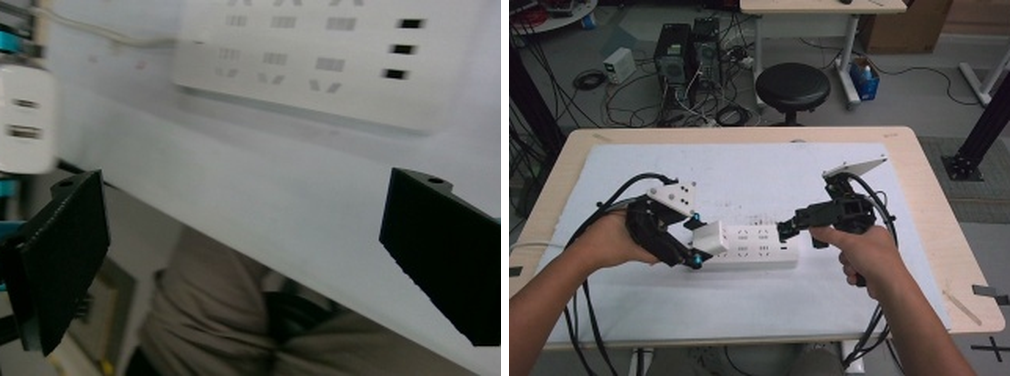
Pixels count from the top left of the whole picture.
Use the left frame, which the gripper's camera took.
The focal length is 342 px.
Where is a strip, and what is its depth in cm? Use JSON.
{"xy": [324, 55], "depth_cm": 22.2}
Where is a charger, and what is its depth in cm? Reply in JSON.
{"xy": [19, 118], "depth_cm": 15.8}
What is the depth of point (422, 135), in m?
0.21
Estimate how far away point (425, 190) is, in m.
0.09
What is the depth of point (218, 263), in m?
0.51
